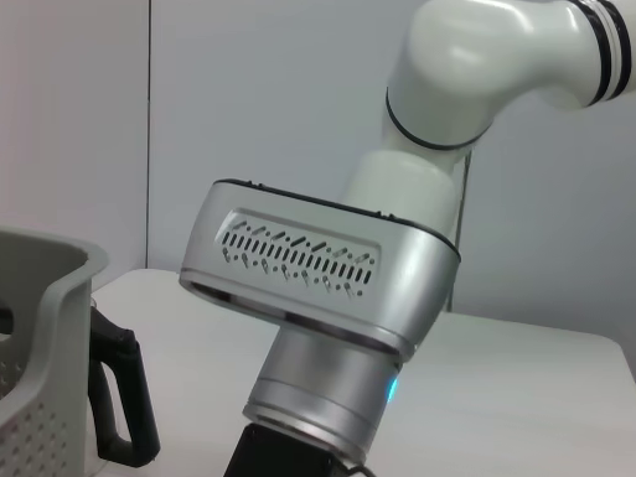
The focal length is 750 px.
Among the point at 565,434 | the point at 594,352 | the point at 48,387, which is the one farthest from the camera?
the point at 594,352

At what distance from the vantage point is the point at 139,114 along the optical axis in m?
0.880

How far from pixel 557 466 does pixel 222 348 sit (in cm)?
31.9

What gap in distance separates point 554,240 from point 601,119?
14.0 cm

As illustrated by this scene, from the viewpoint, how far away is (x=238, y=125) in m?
0.874

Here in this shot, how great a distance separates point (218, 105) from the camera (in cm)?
87.2

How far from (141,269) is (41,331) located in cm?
63.0

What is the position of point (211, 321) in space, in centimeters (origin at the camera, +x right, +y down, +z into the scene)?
(-11.1, 8.7, 79.0)

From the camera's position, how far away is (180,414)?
605 mm

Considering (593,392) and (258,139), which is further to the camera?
(258,139)

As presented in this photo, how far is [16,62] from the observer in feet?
2.185

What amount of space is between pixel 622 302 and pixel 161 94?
0.573 meters

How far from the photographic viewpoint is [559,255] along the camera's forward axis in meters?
0.843

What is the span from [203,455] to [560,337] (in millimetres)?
442

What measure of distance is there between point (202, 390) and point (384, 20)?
17.21 inches

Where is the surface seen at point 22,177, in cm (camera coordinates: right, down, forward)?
(-26.9, -5.6, 69.6)

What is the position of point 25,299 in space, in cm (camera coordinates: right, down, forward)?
(-15.4, 3.2, 40.3)

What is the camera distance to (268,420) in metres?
0.335

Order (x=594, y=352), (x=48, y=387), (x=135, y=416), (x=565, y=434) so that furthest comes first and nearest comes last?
1. (x=594, y=352)
2. (x=565, y=434)
3. (x=135, y=416)
4. (x=48, y=387)

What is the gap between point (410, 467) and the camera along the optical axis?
55.8cm

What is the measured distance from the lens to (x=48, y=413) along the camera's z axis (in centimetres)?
33.7

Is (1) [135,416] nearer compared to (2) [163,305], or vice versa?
(1) [135,416]

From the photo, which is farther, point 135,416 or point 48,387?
point 135,416
